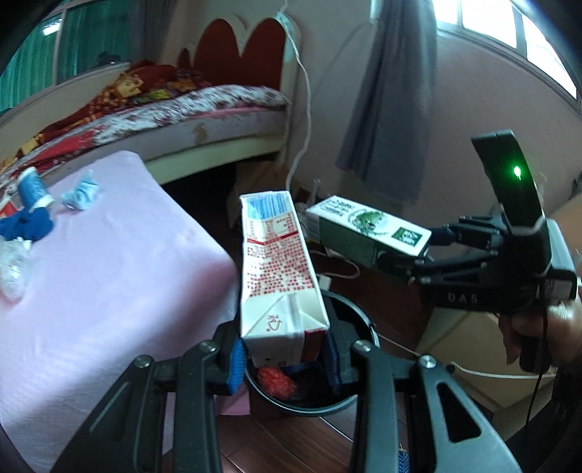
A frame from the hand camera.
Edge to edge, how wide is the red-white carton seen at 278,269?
~3.7 centimetres

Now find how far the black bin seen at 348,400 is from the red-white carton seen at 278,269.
~27.9 centimetres

